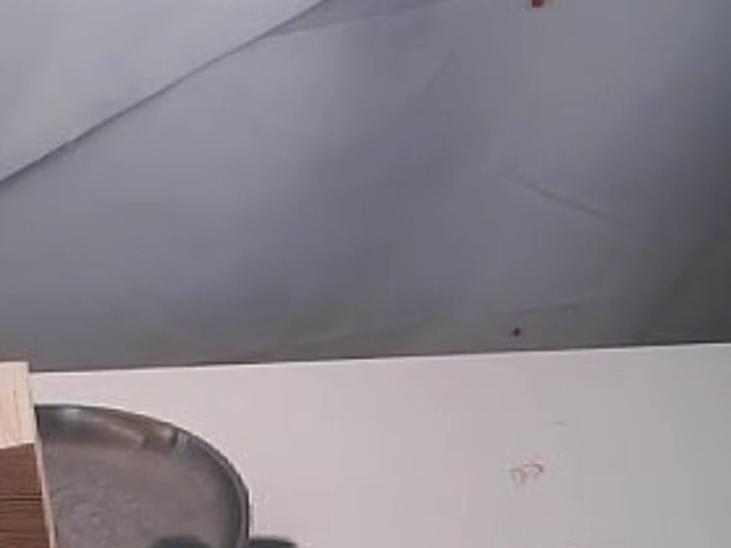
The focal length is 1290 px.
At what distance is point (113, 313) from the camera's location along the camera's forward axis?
86.2 centimetres

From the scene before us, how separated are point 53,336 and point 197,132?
17.6 centimetres

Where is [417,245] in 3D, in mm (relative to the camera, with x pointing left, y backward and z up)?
(-34, -867, 19)

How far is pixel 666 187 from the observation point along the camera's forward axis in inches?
34.21

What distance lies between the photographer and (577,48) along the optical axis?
2.711ft

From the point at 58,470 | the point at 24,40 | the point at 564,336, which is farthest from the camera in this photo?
the point at 564,336

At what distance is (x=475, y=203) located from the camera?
0.859m

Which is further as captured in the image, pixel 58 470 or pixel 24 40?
pixel 24 40

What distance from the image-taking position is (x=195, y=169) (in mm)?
828

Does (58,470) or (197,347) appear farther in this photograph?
(197,347)

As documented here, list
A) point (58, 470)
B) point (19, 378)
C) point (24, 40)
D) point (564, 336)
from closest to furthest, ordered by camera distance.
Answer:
1. point (19, 378)
2. point (58, 470)
3. point (24, 40)
4. point (564, 336)

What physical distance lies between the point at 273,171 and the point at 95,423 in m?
0.258

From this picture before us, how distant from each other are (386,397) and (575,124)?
260 millimetres

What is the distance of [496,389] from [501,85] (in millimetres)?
232

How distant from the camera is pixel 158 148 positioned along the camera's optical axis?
2.690 feet

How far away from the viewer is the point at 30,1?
0.775 meters

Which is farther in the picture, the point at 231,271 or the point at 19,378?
the point at 231,271

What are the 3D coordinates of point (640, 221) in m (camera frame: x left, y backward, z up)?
(-0.177, -0.876, 0.033)

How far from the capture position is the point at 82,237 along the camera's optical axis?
83.8cm

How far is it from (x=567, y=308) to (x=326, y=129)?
0.208m

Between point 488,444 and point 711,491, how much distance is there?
102mm

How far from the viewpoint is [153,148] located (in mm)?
820

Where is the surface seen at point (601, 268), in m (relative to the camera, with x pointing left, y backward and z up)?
(-0.155, -0.887, 0.003)
